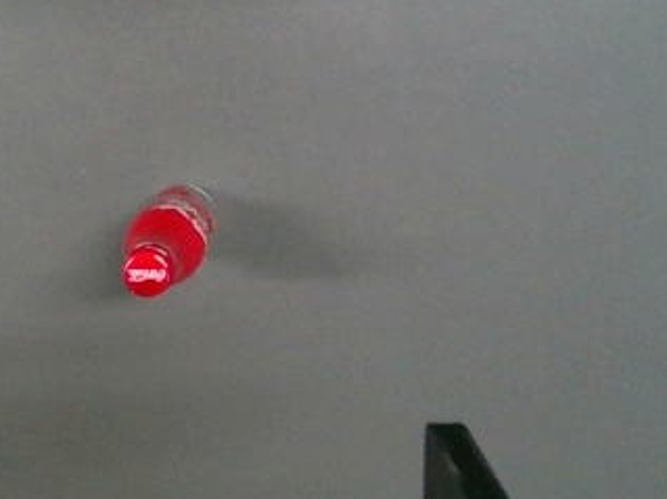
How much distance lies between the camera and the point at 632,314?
2.189 ft

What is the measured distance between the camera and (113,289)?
2.052 feet

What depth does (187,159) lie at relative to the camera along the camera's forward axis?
61.0 centimetres

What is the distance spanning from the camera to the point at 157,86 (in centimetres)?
59.6

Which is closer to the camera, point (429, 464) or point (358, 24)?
point (429, 464)

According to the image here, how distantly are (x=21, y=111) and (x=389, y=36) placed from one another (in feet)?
0.943

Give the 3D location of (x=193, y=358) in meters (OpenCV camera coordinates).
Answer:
(-0.112, 0.085, 0.643)

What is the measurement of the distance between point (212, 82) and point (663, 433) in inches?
17.74

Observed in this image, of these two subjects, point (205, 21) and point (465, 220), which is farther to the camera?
point (465, 220)

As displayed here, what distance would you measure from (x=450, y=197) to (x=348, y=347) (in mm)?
142

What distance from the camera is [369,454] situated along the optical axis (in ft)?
2.204

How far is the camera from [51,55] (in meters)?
0.584

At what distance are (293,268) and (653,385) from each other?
29.7 cm

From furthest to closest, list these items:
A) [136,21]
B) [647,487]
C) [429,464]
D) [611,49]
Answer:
[647,487], [611,49], [136,21], [429,464]

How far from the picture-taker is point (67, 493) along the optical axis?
65.7 cm

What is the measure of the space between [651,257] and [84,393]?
1.496 ft

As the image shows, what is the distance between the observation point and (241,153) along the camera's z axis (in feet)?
2.010

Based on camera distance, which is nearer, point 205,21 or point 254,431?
point 205,21

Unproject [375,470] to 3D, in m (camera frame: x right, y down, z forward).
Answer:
(0.031, 0.175, 0.675)

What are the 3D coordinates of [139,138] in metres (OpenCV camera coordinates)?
(-0.149, -0.085, 0.603)

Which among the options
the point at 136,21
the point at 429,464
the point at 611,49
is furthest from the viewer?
the point at 611,49

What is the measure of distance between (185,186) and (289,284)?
0.367 ft

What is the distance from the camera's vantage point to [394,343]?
655 mm
